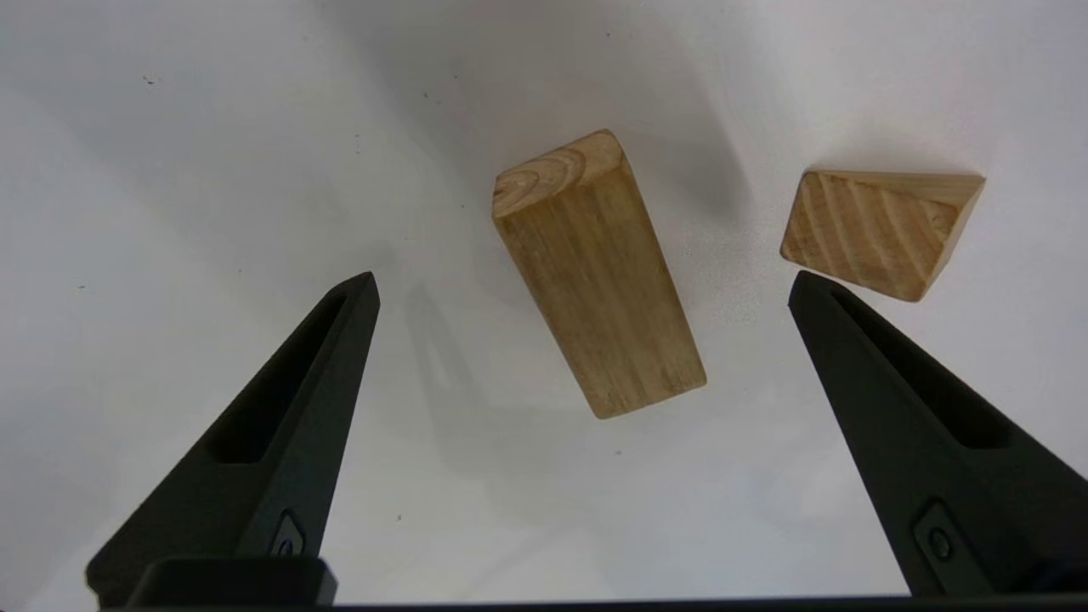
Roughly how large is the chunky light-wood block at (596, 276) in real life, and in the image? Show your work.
Real span ≈ 6.4 cm
Edge pixels: (545, 154), (650, 403)
Apparent span = √((650 − 545)² + (403 − 154)²) = 270 px
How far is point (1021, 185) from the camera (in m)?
0.139
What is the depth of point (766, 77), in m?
0.123
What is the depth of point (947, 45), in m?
0.121
